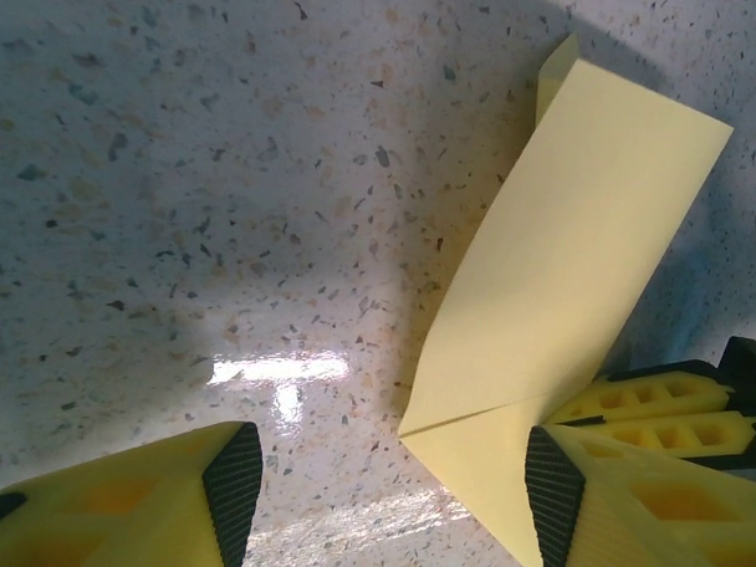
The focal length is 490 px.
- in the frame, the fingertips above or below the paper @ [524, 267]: below
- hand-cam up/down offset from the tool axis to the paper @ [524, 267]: 0.01 m up
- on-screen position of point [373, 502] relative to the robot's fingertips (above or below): below
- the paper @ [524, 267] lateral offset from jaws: 0.04 m right
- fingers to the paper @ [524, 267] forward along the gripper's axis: 0.05 m
